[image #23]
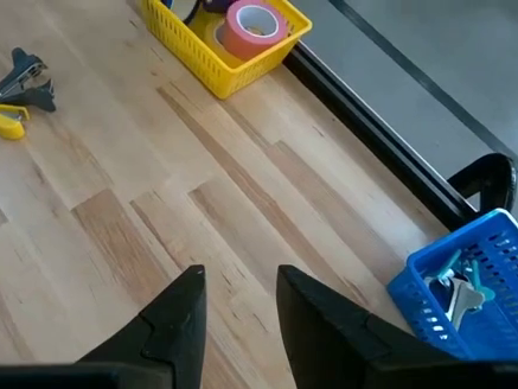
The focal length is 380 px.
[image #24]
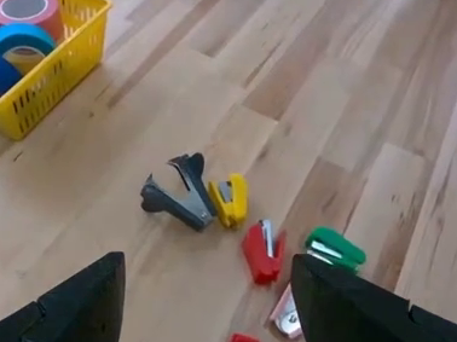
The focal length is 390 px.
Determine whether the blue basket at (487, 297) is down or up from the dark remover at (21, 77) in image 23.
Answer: Down
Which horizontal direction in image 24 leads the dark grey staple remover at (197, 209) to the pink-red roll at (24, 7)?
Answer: Left
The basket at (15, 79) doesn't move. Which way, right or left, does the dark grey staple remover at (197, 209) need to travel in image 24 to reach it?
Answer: Left
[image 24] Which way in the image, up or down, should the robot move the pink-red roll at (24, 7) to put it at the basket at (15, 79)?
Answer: Down
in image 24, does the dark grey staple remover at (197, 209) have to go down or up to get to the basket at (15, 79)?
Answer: Up
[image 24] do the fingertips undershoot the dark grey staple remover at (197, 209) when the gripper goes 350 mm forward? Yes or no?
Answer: No
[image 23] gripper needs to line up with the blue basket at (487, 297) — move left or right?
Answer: Right
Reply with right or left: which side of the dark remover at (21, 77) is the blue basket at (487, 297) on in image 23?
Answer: Right
